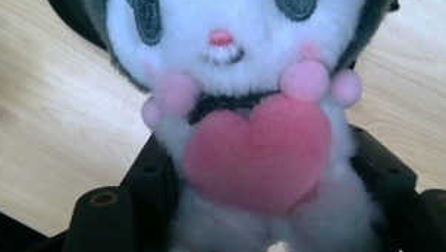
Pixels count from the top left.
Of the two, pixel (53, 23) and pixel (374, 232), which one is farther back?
pixel (53, 23)
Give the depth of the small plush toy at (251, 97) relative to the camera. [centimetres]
6.5
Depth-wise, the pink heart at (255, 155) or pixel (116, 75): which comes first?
pink heart at (255, 155)
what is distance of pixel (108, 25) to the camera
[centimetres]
6.8
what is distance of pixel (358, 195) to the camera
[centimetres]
7.2
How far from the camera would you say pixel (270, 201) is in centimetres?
6.6
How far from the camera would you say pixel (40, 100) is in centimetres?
33.7
